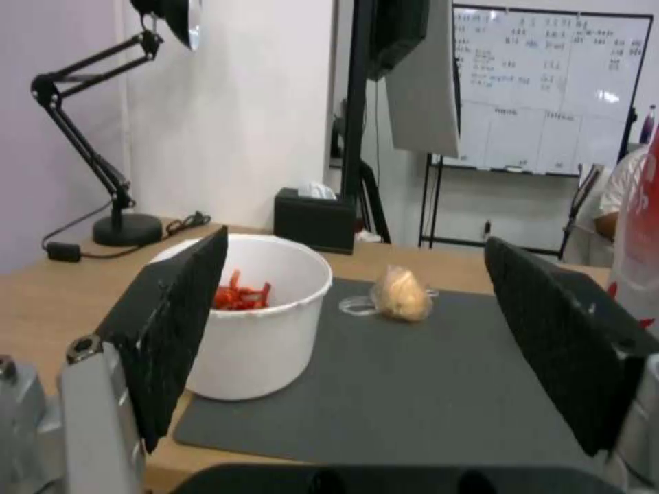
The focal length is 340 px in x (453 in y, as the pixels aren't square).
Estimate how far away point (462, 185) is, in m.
3.11
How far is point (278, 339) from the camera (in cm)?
36.0
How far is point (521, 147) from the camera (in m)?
2.90
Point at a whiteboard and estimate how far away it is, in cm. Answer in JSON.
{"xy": [550, 77], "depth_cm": 274.4}
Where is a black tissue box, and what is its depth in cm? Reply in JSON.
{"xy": [321, 224], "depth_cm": 80.1}
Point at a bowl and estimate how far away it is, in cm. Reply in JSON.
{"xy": [255, 352], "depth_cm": 35.2}
